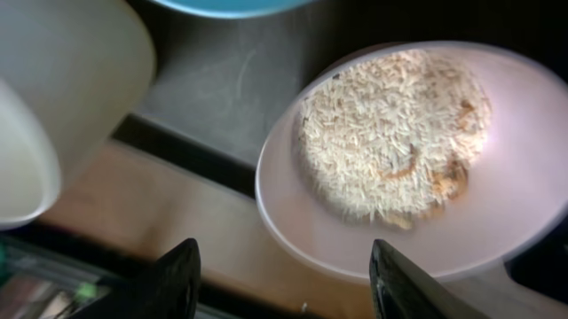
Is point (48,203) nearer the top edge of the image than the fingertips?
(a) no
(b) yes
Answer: b
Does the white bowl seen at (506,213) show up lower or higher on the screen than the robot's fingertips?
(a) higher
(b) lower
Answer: a
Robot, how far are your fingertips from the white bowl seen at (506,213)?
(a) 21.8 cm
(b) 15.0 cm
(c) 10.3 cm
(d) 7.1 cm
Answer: c
